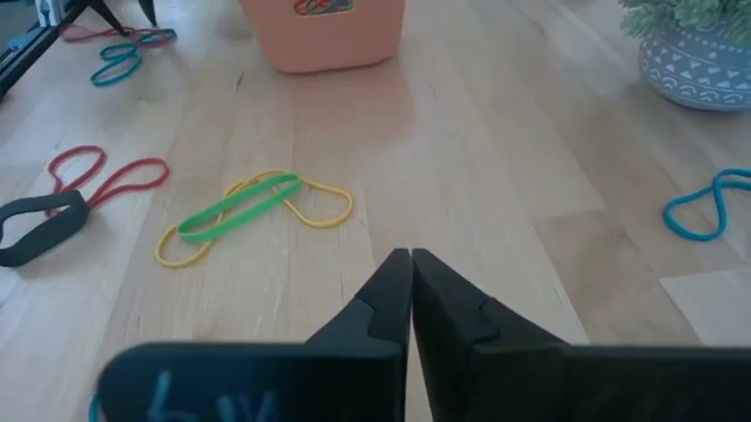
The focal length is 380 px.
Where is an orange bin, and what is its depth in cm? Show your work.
Location: (347, 39)
Opposite edges: (256, 36), (400, 36)
Span in pixels = 400 - 256 = 144 px
True span: about 12.1 cm
Depth = focal length * true span / span in pixels = 380 * 12.1 / 144 = 31.9 cm
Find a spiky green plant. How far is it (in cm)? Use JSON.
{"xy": [640, 21], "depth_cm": 24.4}
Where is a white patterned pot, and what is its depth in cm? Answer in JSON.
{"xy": [695, 63], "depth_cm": 24.4}
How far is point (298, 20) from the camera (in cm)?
29.7
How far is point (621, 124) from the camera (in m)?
0.27
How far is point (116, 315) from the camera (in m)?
0.20
